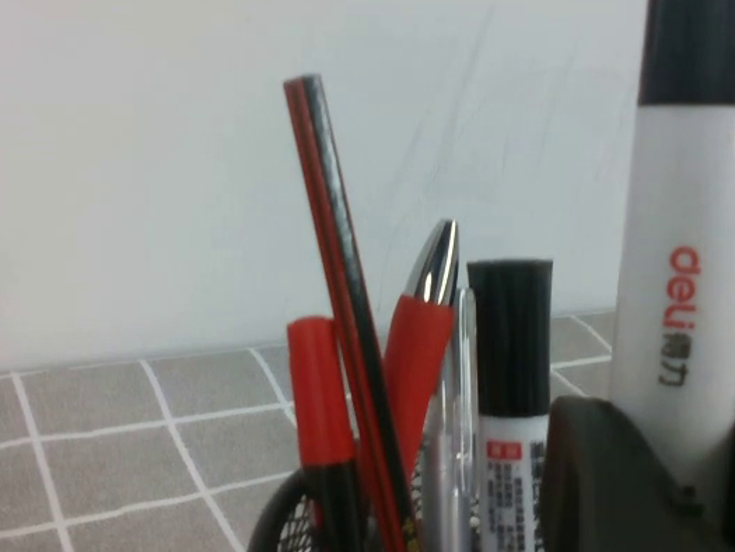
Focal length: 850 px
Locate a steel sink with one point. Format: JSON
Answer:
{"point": null}
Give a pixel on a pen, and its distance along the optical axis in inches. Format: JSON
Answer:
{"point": [695, 300], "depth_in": 4.0}
